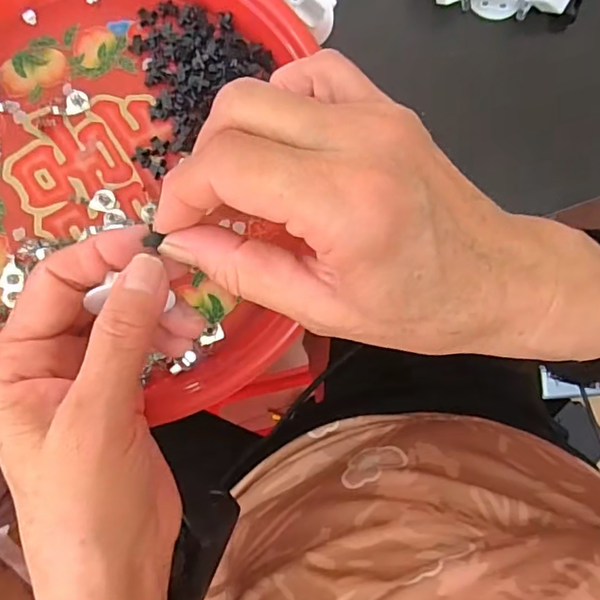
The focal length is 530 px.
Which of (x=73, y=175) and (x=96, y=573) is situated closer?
(x=96, y=573)

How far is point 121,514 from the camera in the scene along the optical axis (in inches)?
6.71

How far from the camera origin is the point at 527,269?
6.85 inches

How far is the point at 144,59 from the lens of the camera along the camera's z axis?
10.68 inches

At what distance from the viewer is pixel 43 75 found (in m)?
0.270

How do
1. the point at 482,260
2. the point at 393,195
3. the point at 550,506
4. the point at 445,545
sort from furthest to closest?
the point at 550,506 > the point at 445,545 > the point at 482,260 > the point at 393,195

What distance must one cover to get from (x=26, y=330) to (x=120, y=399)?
0.149 ft

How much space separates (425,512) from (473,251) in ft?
0.553

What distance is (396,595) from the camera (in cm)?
24.4

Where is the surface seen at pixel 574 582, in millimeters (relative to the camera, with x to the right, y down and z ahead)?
(105, 108, 211)

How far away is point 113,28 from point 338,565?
30.0cm

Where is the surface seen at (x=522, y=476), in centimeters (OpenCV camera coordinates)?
(12.6, 10.0, 30.9)

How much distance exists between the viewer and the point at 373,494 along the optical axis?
29.3 cm

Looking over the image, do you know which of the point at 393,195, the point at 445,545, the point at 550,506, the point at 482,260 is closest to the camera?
the point at 393,195

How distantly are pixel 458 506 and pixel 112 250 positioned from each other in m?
0.220

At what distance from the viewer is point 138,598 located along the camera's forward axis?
7.43 inches

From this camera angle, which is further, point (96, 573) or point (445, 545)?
point (445, 545)

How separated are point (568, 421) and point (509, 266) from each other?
1.833 feet

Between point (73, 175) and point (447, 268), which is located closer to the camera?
point (447, 268)

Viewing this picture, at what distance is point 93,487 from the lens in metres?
0.164

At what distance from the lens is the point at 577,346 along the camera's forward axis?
18.2 cm

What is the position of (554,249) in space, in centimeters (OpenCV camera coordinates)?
(8.7, -1.7, 18.2)

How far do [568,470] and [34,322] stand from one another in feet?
1.019
